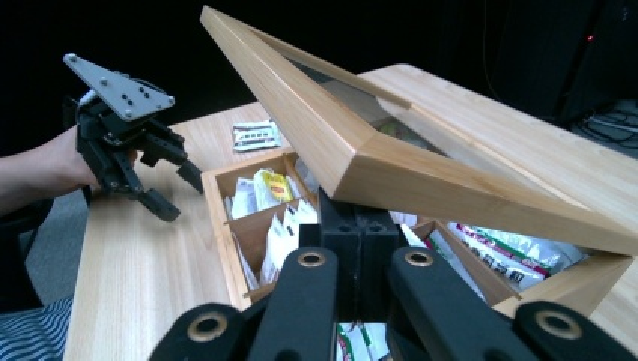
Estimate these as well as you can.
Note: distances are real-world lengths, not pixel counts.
**Question:** distance from the spot at column 483, row 101 to the spot at column 595, row 127?
**Answer:** Around 1.696 m.

**Question:** distance from the spot at column 381, row 233 to the spot at column 221, row 274?
**Answer:** Around 0.257 m.

**Question:** distance from the spot at column 402, row 291 to the spot at column 450, row 35?
**Answer:** Around 1.610 m.

